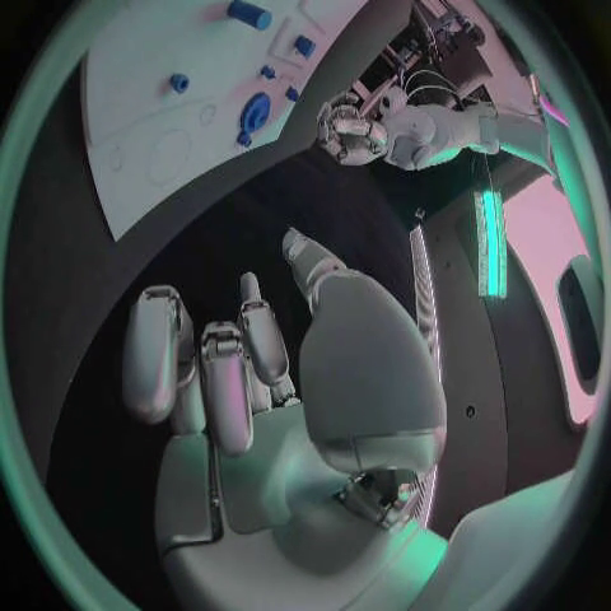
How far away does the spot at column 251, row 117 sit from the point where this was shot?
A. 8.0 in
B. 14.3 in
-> A. 8.0 in
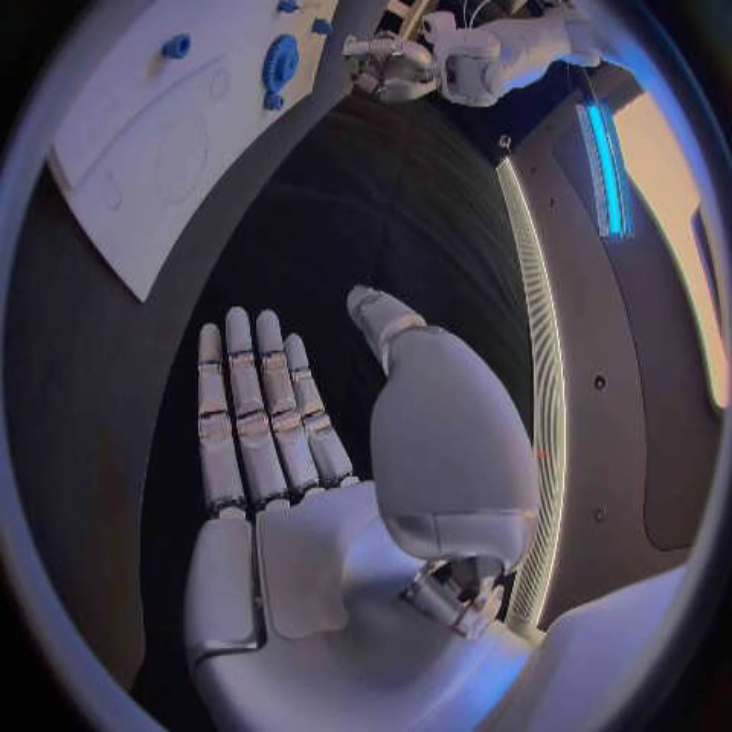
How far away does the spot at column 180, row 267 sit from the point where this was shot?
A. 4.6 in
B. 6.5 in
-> B. 6.5 in
